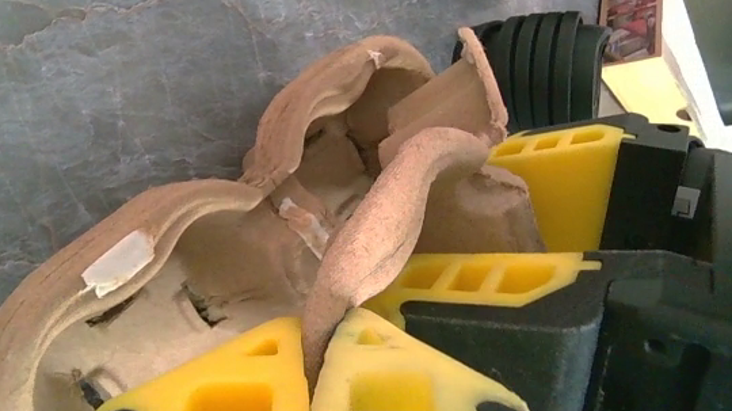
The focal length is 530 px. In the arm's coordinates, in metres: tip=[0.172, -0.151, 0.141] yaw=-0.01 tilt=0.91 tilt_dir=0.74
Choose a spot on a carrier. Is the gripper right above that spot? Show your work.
Carrier: pixel (228, 266)
Where the gripper would land: (146, 295)
Gap right in the image ≈ 0.036 m
Gap up in the image ≈ 0.004 m
Image right, in the arm's axes = (cos(yaw), sin(yaw)) = (cos(-0.01), sin(-0.01)) = (1.000, -0.010)
Image up, in the arm's axes = (-sin(yaw), cos(yaw)) = (0.010, 1.000)
Move = gap right · image right + gap up · image up = 0.036 · (1.000, -0.010) + 0.004 · (0.010, 1.000) = (0.036, 0.004) m
Target = tip + move = (0.172, -0.151) + (0.036, 0.004) = (0.208, -0.147) m
Distance to move = √(0.036² + 0.004²) = 0.036 m
Lined up (within 0.02 m)? 0.036 ≥ 0.02, so no
